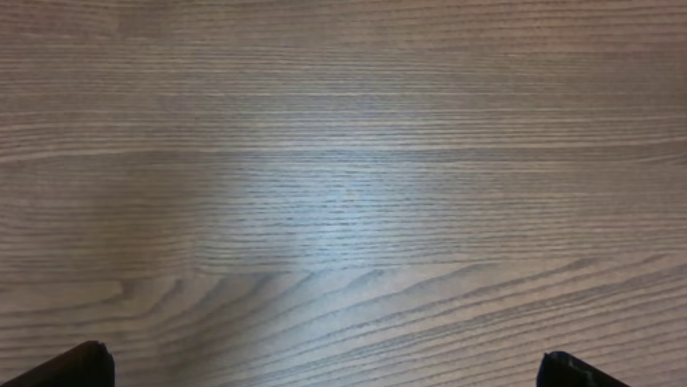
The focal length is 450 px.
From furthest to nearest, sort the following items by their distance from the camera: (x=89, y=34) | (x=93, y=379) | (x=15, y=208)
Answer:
(x=89, y=34) > (x=15, y=208) > (x=93, y=379)

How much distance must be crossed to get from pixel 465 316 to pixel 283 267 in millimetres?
148

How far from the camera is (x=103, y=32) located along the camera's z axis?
0.31 m

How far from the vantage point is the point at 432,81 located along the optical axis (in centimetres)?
36.1

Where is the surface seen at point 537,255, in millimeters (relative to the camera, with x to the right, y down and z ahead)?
(159, 51, 367)

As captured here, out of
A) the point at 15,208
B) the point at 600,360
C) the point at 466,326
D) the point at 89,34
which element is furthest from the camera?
the point at 600,360

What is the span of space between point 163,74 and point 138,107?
2.9cm

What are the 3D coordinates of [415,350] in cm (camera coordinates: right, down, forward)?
(5.5, 12.0, 33.7)

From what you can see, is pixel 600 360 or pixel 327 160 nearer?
pixel 327 160

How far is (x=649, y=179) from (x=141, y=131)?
42.3 cm

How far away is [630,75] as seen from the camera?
0.41 m

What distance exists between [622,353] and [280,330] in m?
0.29

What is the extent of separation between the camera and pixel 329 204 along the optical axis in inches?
13.11

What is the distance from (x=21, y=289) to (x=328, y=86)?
10.03 inches

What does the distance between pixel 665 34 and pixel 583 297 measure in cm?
25.4

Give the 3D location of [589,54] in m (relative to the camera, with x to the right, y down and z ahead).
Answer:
(0.214, -0.122, 0.397)

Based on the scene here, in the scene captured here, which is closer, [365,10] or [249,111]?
[249,111]

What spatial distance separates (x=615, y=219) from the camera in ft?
1.27

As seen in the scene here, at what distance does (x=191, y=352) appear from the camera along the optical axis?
301 millimetres

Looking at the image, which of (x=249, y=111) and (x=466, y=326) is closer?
(x=249, y=111)

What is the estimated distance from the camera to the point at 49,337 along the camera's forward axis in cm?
28.2

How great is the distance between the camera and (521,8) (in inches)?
15.21

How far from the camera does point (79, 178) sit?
0.30m
